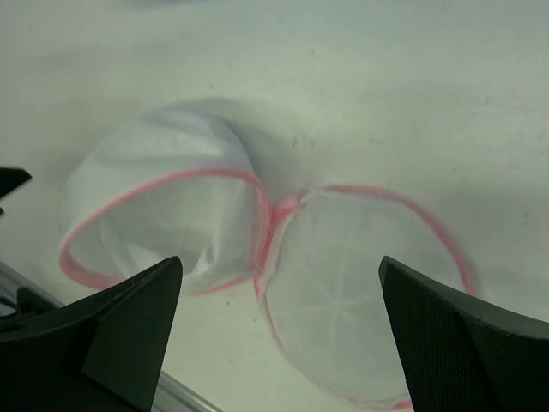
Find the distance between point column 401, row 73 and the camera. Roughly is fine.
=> 21 centimetres, roughly.
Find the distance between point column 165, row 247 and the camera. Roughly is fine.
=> 35 centimetres, roughly.
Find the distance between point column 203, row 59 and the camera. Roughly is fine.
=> 30 centimetres, roughly.
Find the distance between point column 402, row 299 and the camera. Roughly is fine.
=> 12 centimetres, roughly.
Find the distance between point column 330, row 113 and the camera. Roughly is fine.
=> 24 centimetres, roughly.
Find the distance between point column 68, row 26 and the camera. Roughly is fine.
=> 42 centimetres, roughly.
